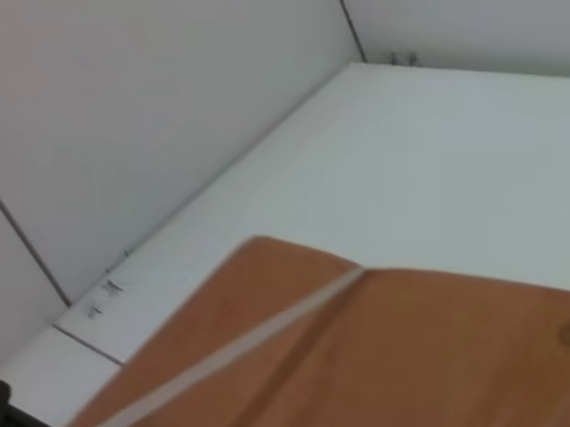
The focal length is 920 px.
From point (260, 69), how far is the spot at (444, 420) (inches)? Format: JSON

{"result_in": 20.3}

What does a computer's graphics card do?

It renders the images shown on the screen.

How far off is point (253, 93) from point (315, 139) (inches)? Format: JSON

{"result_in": 3.3}

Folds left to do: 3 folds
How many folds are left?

There are 3 folds left.

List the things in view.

Brown item with a pale stripe, white surface, pale grey panels

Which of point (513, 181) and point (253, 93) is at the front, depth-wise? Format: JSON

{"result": "point (513, 181)"}

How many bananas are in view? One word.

Zero

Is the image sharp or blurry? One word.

Blurry

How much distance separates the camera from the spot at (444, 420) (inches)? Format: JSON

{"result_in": 18.0}

